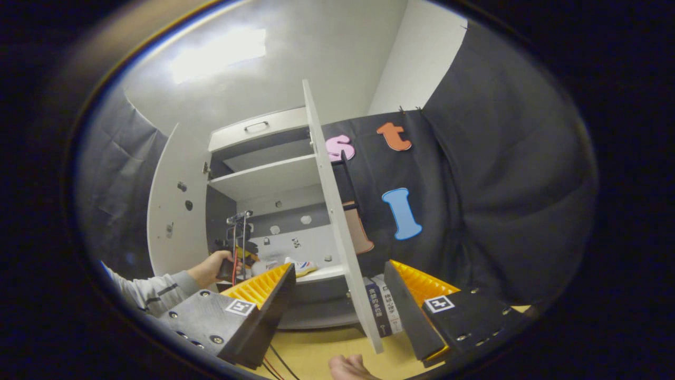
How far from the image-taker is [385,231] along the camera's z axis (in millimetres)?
852

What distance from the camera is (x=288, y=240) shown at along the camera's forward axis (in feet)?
2.427

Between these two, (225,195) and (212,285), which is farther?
(225,195)

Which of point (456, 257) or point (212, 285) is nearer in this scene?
point (212, 285)

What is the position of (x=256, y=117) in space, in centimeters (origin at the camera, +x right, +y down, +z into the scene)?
(-40.7, -42.7, 68.3)

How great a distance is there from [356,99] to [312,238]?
7.159 feet

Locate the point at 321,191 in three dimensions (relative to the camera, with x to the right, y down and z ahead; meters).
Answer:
(-0.085, -0.013, 0.836)

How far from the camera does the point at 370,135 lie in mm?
1061

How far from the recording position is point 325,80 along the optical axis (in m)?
1.584

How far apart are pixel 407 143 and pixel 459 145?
0.349 m

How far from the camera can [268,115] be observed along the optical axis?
0.689 meters

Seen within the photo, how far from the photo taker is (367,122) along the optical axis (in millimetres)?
1107

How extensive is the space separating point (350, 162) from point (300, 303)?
35.58 inches

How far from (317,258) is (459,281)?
0.889m

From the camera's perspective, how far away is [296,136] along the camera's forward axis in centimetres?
70.3

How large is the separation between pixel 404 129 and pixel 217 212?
124.6 centimetres

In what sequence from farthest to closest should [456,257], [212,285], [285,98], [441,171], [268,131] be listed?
[285,98]
[441,171]
[456,257]
[268,131]
[212,285]

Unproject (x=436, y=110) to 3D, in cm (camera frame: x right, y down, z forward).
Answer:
(68.2, -66.8, 89.8)

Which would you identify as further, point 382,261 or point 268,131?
point 382,261

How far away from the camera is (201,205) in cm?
47.4

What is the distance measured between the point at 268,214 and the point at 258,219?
0.063 metres

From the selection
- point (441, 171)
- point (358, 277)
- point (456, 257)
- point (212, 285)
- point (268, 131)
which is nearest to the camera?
point (358, 277)

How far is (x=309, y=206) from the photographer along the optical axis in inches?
31.80
